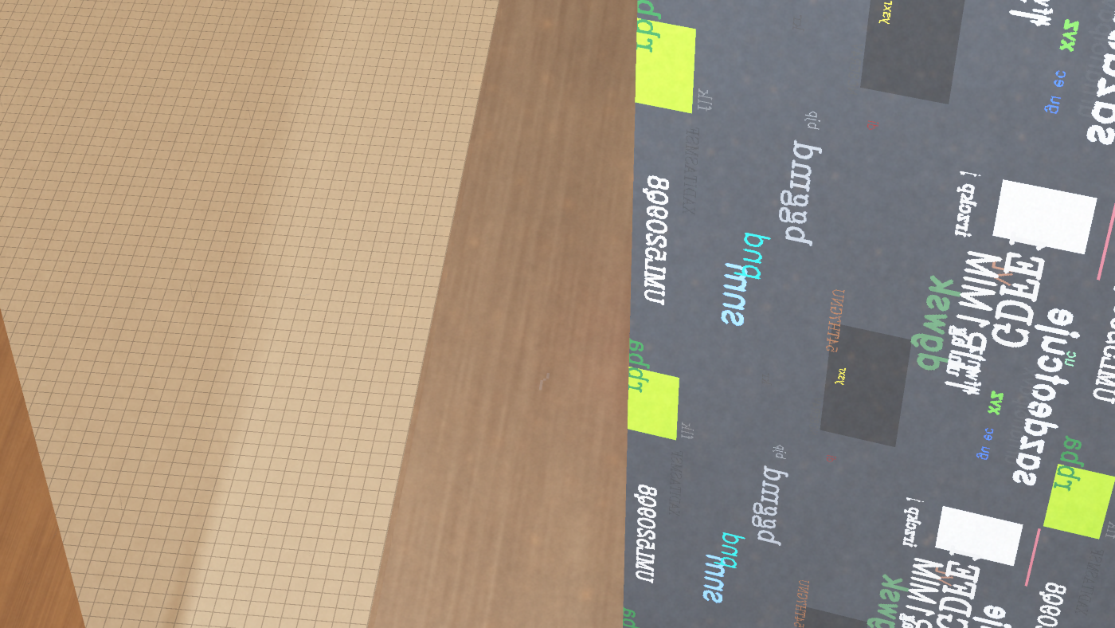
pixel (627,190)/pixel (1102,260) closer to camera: Pixel (1102,260)
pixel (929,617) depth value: 43.2 cm
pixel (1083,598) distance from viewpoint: 41.4 cm
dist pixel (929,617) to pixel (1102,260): 10.5 cm
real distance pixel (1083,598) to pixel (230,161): 139.5 cm
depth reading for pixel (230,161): 174.7 cm
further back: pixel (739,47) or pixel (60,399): Pixel (60,399)
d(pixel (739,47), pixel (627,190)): 30.3 cm
